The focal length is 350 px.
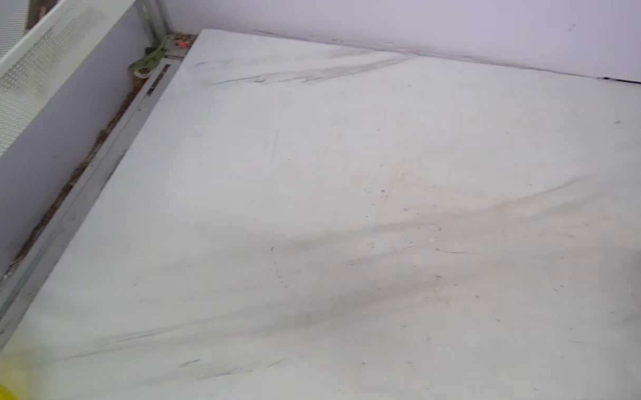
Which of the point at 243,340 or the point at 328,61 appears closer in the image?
the point at 243,340

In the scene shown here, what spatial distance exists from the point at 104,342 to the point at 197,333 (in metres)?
0.082

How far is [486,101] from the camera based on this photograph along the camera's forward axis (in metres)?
0.453

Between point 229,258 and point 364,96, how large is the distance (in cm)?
25.8

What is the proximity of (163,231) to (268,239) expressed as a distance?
0.357ft

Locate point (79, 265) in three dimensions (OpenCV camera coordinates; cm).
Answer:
(-23.8, 6.1, 33.1)

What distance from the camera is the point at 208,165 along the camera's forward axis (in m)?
0.402

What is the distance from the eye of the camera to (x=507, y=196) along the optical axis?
0.372m

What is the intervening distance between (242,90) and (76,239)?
0.256 m

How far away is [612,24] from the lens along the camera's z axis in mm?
424

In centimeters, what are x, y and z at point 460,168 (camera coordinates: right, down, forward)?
(15.0, -3.0, 39.4)

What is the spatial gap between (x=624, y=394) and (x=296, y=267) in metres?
0.273

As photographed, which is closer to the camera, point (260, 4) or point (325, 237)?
point (325, 237)

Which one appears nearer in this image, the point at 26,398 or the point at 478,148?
the point at 26,398

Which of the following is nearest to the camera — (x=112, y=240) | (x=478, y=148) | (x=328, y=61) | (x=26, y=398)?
(x=26, y=398)

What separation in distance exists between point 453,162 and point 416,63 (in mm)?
163

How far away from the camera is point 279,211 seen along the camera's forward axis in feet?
1.196

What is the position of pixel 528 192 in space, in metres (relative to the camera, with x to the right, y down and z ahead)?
(0.212, -0.005, 0.375)

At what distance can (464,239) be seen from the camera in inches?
13.57

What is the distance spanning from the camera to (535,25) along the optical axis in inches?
17.48

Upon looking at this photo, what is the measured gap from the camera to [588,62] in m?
0.458

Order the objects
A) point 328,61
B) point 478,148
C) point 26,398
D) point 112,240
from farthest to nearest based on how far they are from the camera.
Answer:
point 328,61 → point 478,148 → point 112,240 → point 26,398

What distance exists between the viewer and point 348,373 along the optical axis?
27.5 centimetres
